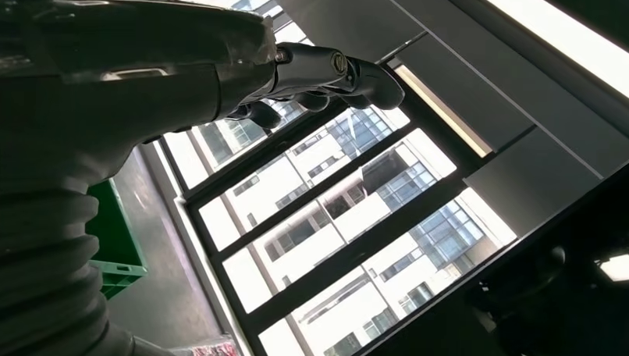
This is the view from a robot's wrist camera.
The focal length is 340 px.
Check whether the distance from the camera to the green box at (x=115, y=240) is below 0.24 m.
no
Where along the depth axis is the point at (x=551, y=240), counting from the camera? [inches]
12.5 in
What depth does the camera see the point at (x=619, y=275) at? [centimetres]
29.6 cm
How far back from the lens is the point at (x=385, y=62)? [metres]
3.191 m
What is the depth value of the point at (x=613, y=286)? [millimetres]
294 mm
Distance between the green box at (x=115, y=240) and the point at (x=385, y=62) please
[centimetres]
308.2 cm
